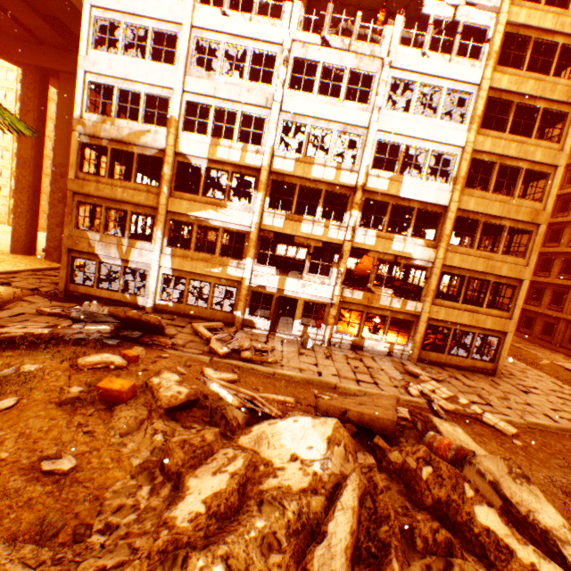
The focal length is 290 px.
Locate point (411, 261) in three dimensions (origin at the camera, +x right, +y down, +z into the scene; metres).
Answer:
(6.89, -1.29, 15.59)

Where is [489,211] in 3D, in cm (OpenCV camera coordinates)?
(1076, -393, 1506)

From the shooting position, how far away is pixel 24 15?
18500 millimetres

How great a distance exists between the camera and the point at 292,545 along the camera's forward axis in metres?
3.33

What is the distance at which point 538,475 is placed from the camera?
7645 mm

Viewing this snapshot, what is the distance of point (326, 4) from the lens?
18.7 m

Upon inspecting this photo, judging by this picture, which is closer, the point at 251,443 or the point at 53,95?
the point at 251,443

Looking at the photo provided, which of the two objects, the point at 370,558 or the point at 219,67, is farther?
the point at 219,67

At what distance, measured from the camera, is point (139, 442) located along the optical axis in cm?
531

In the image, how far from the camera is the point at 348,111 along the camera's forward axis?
1448 centimetres

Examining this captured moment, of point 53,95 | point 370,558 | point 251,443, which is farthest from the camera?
point 53,95

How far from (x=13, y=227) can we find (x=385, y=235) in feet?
96.3

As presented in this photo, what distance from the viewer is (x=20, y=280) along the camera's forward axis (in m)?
17.2

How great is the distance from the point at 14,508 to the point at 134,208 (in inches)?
568

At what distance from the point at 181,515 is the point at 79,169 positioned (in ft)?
57.4

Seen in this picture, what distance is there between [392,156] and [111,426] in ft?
65.2

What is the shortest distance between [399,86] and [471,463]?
60.0 ft

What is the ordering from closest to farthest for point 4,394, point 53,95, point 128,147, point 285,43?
point 4,394 → point 285,43 → point 128,147 → point 53,95

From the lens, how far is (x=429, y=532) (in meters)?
3.67

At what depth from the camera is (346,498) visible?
3637 millimetres

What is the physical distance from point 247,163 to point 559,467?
1687cm

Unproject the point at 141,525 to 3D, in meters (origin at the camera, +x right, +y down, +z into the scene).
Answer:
(-1.87, 3.12, 3.71)

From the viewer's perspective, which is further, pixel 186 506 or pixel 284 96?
pixel 284 96
